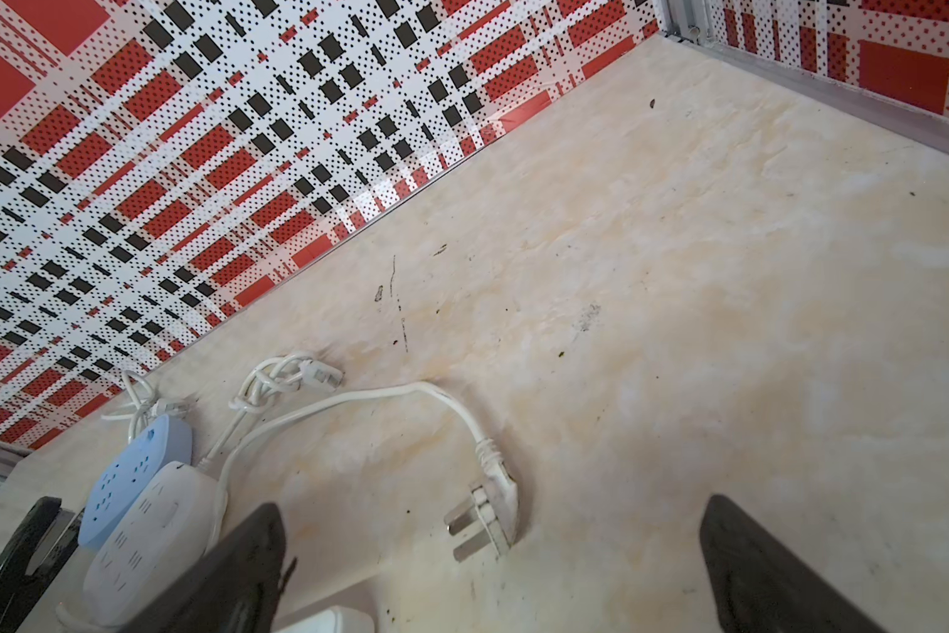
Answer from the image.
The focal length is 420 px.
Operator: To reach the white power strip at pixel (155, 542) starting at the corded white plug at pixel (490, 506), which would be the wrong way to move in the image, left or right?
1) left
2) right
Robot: 2) right
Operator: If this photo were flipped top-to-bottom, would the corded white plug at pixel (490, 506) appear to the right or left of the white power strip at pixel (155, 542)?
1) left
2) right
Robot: 2) right
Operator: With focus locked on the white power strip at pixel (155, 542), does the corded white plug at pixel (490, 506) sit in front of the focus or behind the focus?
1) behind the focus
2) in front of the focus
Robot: 2) in front of the focus
